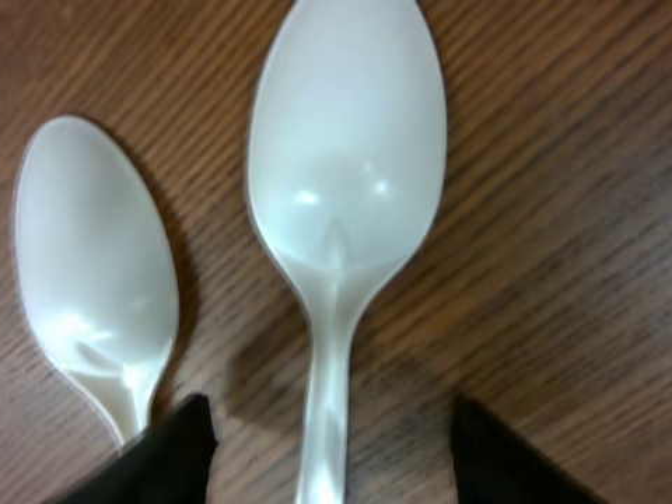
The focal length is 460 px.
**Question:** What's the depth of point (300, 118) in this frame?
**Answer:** 8.8 cm

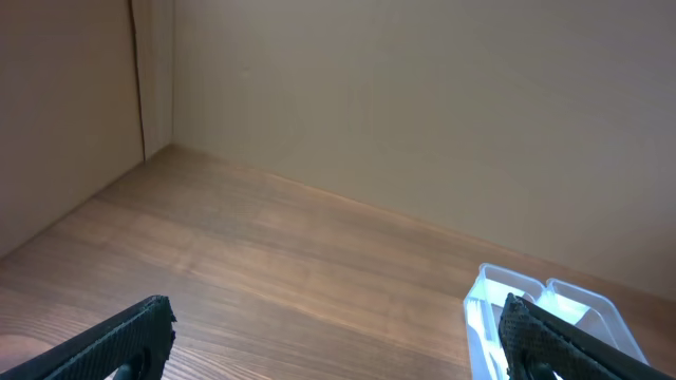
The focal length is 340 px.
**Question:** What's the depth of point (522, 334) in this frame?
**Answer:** 8.4 cm

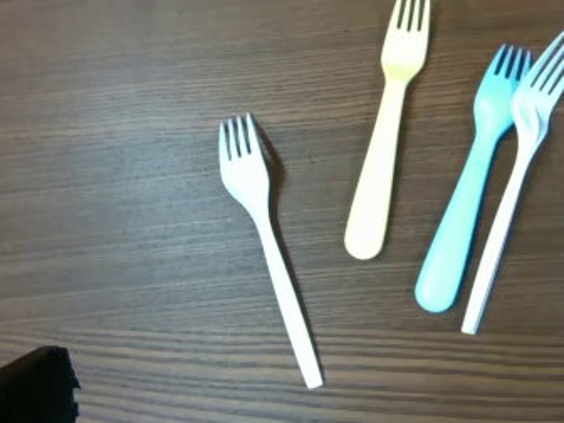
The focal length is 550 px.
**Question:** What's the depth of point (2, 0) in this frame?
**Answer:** 40.4 cm

